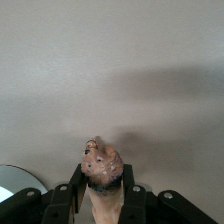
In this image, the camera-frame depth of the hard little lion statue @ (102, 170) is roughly 5.3 in.
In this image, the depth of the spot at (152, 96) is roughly 7.4 in.
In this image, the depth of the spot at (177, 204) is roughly 3.9 in.
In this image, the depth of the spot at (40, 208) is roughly 4.2 in.
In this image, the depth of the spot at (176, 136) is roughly 7.6 in.
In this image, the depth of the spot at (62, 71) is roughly 7.7 in.
